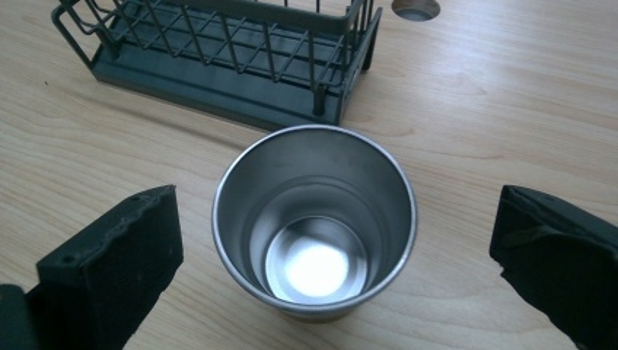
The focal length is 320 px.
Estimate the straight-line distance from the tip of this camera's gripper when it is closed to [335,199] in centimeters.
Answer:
6.3

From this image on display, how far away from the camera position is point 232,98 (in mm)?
246

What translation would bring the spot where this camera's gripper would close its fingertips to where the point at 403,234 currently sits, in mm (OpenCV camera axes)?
(28, 17, 11)

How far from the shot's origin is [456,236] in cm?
20.0

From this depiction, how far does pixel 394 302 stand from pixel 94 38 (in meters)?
0.366

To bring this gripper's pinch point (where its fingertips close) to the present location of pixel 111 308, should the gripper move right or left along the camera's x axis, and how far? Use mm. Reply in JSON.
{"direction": "left", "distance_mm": 47}

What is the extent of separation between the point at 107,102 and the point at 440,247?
11.34 inches

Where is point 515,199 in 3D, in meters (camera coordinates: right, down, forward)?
(0.050, 0.006, 0.076)

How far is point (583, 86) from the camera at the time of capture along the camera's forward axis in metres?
0.261

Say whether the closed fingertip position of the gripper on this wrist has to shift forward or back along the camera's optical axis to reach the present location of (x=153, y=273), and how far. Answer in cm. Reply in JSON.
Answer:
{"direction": "back", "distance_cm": 3.8}

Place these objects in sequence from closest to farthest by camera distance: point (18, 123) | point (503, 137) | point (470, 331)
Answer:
point (470, 331) < point (503, 137) < point (18, 123)

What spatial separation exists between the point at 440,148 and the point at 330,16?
13.4cm

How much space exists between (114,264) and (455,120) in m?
0.249

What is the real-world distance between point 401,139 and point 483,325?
131mm

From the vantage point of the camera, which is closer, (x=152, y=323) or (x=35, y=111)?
(x=152, y=323)

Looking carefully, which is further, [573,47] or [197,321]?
[573,47]

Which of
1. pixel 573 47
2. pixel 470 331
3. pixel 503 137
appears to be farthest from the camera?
pixel 573 47

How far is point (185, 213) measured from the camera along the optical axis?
215mm

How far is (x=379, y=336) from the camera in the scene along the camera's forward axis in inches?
6.80

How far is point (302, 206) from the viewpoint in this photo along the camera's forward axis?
184 millimetres

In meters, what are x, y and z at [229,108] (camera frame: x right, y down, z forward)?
(-0.061, -0.051, 0.245)

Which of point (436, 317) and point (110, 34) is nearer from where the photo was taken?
point (436, 317)

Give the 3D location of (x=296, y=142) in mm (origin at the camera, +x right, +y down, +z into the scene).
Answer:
(-5, -15, 146)

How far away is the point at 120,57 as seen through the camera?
0.895 feet

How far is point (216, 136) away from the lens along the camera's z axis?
0.248 meters

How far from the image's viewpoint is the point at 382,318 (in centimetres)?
17.7

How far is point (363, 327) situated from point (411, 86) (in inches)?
7.60
